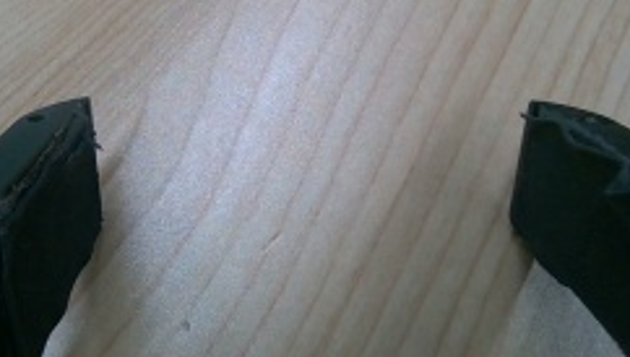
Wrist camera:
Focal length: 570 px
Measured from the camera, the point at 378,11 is 12.0 cm away.
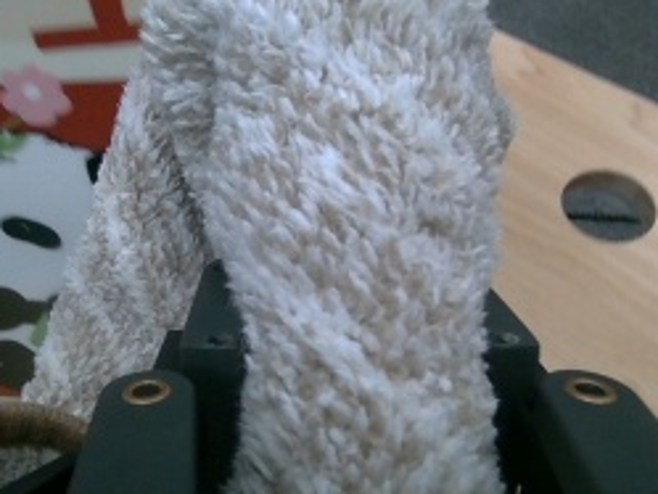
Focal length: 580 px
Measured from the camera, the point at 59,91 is 16.7 cm away.
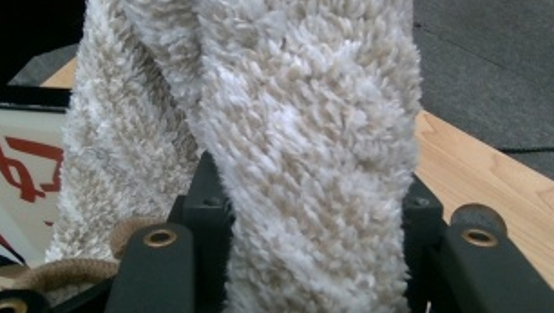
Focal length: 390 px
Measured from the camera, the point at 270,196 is 7.4 cm away.
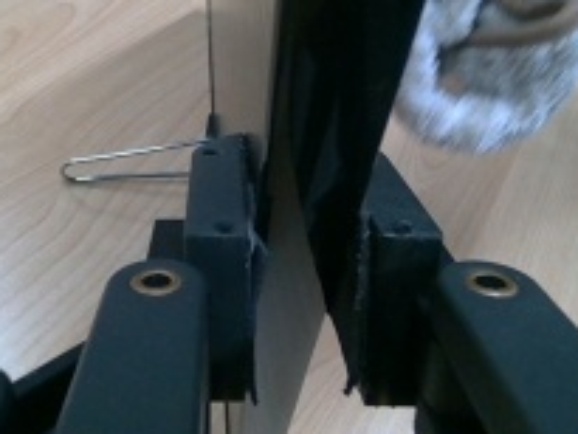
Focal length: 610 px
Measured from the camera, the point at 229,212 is 8.5 cm away.
